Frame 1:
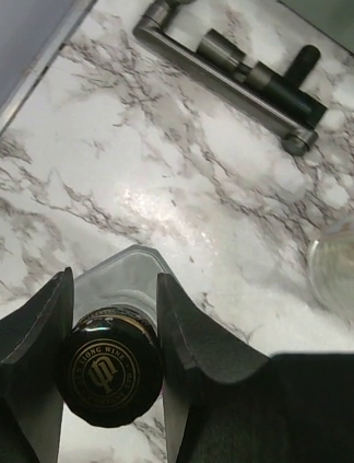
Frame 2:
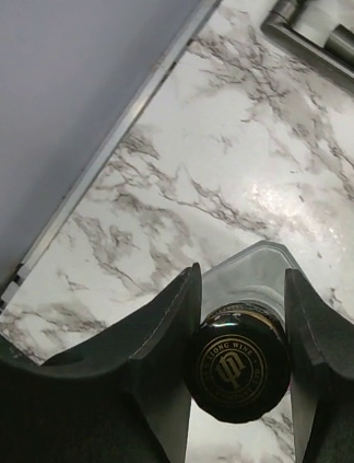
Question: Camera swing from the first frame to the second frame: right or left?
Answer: left

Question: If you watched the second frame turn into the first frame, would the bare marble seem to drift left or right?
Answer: left

